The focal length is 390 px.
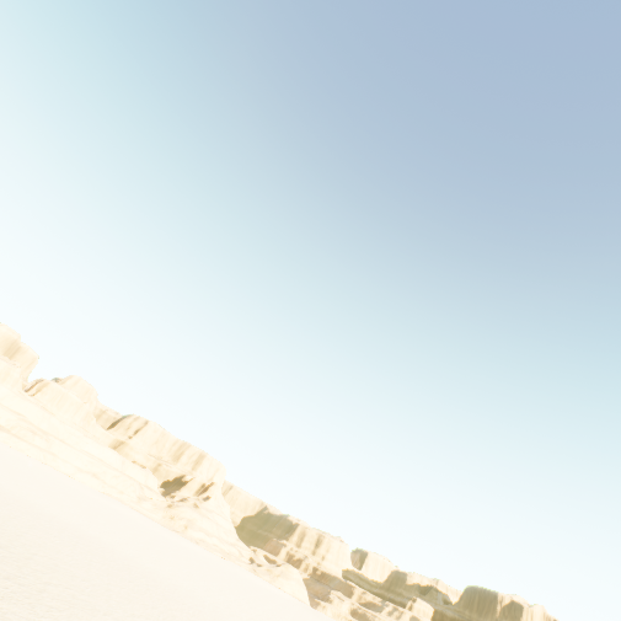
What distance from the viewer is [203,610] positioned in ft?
81.8

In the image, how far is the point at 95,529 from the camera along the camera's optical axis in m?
34.4

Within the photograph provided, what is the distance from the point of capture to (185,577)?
34.5 meters

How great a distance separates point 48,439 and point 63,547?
72572 millimetres

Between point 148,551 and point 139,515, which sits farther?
point 139,515

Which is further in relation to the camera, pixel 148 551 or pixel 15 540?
pixel 148 551

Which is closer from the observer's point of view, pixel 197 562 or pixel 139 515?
pixel 197 562

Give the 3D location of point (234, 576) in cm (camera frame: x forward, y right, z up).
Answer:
(6307, -1158, -4204)

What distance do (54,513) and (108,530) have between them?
8.24m

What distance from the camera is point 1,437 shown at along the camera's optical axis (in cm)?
7388

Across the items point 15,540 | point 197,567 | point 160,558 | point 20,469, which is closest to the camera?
point 15,540

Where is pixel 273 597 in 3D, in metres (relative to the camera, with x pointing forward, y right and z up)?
(63.86, -5.51, -46.34)

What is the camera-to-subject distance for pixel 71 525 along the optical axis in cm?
3020

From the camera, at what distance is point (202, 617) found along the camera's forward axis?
22.8m

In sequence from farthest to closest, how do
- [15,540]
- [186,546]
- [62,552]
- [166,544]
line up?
[186,546] → [166,544] → [62,552] → [15,540]

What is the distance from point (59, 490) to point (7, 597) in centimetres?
4587

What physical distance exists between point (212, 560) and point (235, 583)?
67.7ft

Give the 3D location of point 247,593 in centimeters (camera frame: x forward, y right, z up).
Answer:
(4857, -730, -3458)

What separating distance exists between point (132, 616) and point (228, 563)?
70.5 meters

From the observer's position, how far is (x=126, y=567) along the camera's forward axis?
83.8 feet

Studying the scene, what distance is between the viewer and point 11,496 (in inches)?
1148

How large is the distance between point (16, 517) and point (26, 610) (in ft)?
46.9

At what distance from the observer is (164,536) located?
2581 inches
